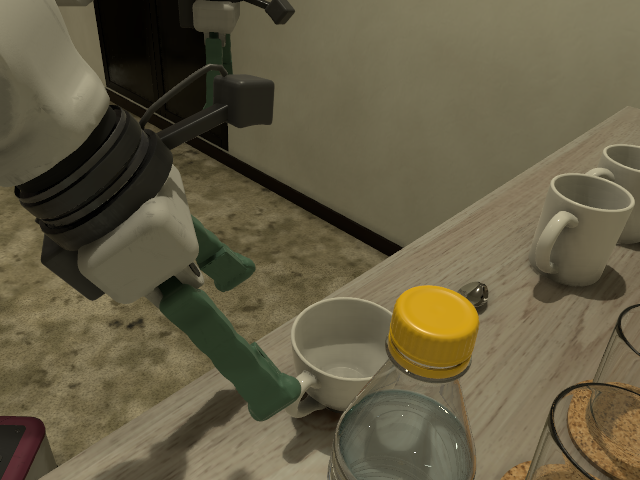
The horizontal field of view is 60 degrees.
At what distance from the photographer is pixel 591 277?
56.8 cm

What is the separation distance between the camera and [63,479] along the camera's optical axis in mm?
364

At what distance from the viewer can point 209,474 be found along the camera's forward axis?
0.374 metres

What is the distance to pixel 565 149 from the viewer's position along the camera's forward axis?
2.887ft

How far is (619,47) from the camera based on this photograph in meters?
1.245

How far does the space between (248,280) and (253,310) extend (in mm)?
151

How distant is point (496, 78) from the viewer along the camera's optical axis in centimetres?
147.4

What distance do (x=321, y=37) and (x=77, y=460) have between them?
169.7 centimetres

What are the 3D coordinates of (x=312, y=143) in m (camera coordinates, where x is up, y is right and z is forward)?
(0.364, -0.028, 2.069)

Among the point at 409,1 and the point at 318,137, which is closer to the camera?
the point at 409,1

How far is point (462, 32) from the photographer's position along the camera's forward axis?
149.2 cm

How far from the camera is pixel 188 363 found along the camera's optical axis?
1509 mm

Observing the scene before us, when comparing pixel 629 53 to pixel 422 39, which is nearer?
pixel 629 53

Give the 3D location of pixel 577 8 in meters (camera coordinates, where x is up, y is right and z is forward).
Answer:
(0.538, 0.598, 1.275)

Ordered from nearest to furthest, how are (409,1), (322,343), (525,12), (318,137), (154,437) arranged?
(154,437) → (322,343) → (525,12) → (409,1) → (318,137)

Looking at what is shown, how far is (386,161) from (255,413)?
1.616 m

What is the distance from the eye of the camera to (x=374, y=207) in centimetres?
196.8

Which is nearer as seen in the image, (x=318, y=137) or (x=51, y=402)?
(x=51, y=402)

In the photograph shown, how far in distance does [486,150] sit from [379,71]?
1.409ft

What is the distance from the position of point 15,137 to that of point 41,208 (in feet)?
0.113

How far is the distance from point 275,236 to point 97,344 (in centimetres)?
75.1

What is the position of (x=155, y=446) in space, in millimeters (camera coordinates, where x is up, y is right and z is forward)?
(-146, -117, 389)

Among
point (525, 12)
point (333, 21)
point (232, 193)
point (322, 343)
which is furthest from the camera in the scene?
point (232, 193)
